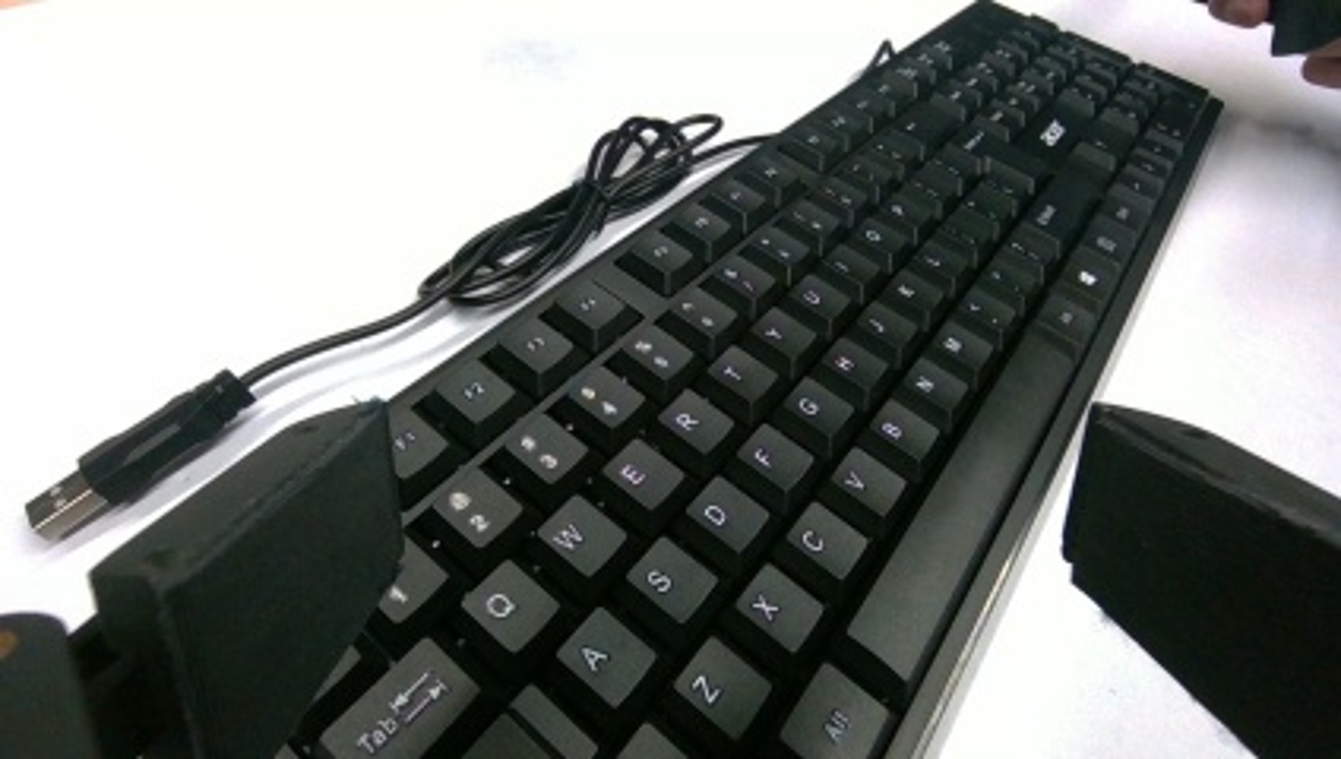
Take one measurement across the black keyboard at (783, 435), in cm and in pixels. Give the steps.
Actual size ≈ 12.9 cm
Opposite edges: (521, 313), (1017, 545)
Size in the image = √((1017 − 521)² + (545 − 313)²) = 548 px
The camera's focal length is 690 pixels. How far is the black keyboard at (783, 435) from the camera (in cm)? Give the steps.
Distance = focal length × actual size / size in the image = 690 × 12.9 / 548 = 16.2 cm
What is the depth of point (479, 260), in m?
0.200
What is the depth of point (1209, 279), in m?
0.253
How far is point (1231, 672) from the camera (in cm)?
6.6
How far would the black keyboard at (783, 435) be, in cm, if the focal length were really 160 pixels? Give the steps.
Distance = focal length × actual size / size in the image = 160 × 12.9 / 548 = 3.8 cm
